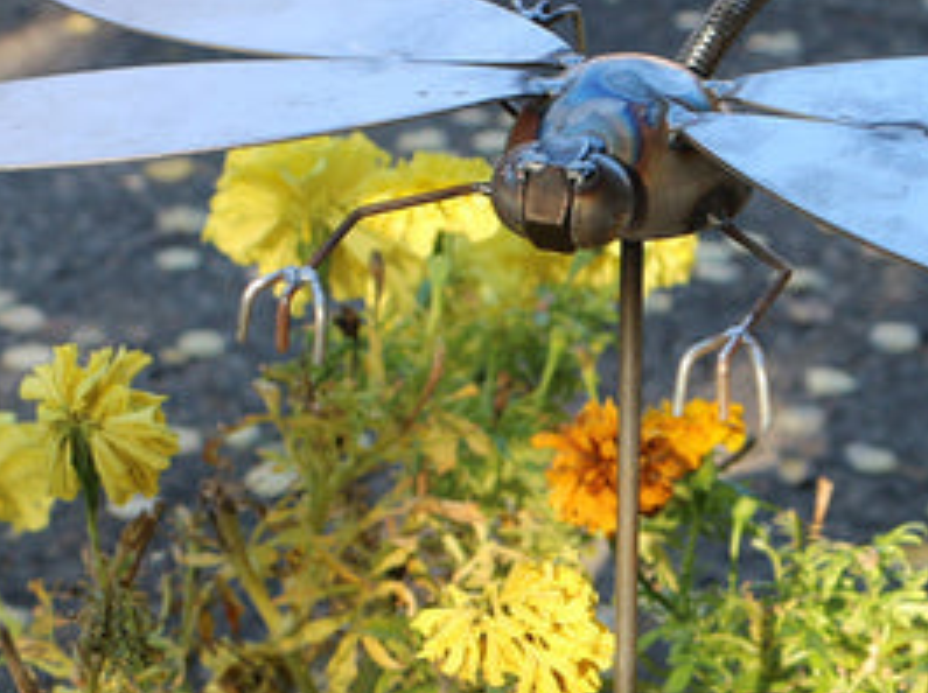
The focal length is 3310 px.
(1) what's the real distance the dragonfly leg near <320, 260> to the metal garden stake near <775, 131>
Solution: about 10.7 cm
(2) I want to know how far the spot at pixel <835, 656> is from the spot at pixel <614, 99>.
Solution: about 29.3 cm
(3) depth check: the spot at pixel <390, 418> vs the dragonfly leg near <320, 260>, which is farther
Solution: the spot at pixel <390, 418>
